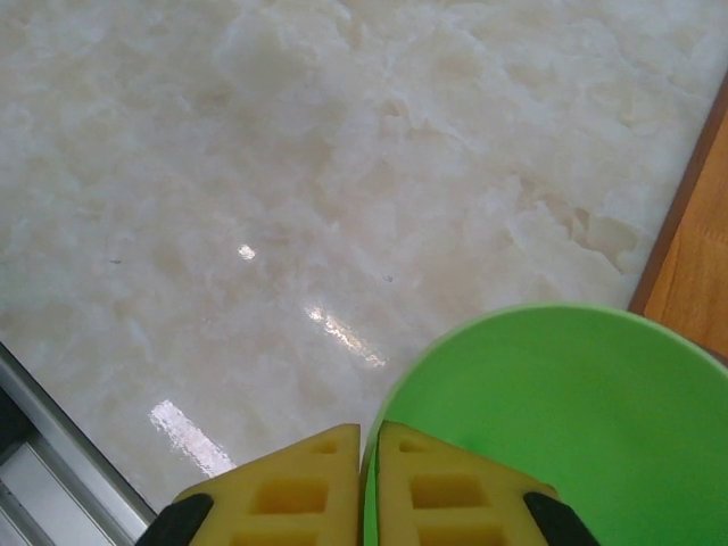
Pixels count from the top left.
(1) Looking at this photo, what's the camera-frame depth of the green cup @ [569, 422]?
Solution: I'd estimate 12.7 centimetres.
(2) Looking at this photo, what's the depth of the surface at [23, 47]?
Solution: I'd estimate 30.5 centimetres.
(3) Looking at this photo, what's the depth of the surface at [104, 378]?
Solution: I'd estimate 25.0 centimetres.
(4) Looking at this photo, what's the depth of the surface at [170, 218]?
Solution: I'd estimate 27.1 centimetres.
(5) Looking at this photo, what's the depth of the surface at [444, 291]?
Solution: I'd estimate 25.5 centimetres.
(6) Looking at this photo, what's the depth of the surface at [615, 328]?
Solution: I'd estimate 10.6 centimetres.
